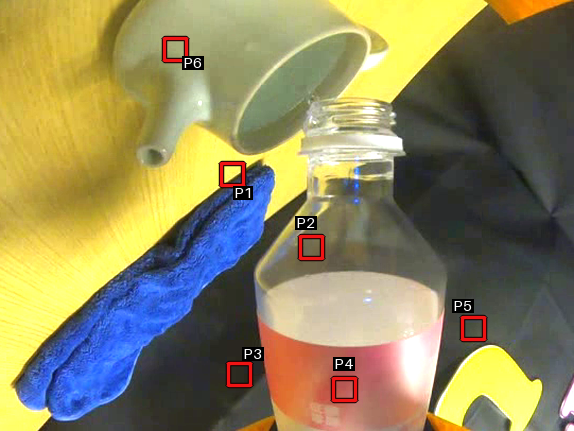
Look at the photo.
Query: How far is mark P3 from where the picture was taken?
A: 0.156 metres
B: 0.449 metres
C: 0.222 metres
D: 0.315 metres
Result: B
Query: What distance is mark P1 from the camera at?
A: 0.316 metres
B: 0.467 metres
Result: A
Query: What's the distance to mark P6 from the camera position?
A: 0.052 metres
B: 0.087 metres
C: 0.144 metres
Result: B
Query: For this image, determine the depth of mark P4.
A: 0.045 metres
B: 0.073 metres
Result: B
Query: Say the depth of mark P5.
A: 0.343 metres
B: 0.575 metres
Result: B
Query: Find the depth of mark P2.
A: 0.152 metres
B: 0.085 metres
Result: B
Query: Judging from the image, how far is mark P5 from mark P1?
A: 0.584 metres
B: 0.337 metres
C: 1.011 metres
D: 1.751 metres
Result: A
